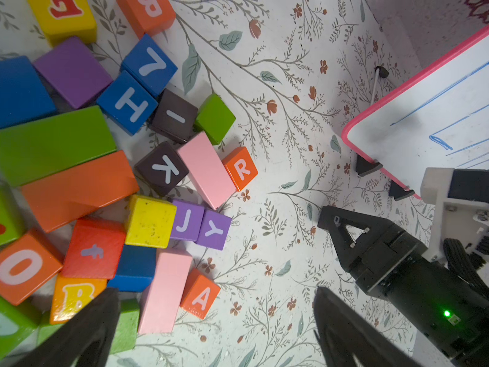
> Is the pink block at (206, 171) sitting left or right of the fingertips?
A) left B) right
A
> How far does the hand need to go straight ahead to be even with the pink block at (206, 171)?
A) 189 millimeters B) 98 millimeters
B
